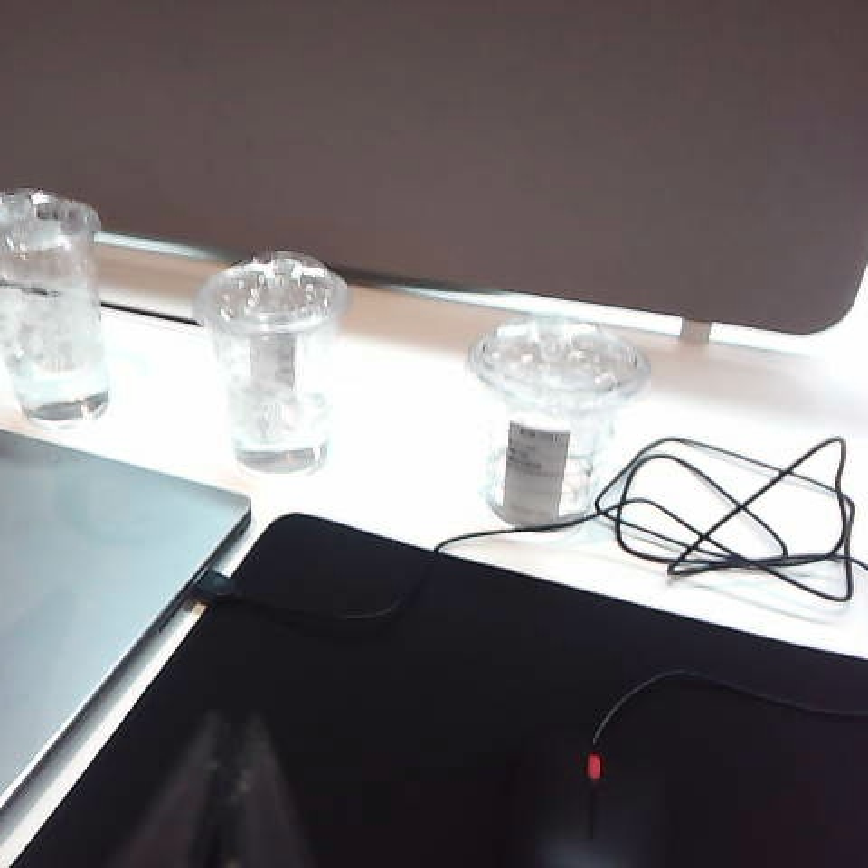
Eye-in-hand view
Q: Splitting the picture with one vertical line so the cup and the lid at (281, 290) land on different sides, which side gets the cup: right or left?
A: Left.
Q: With x increasing rightward in the image, would sorting the list [the cup, the lid] by ascending x leave it unchanged?
A: Yes.
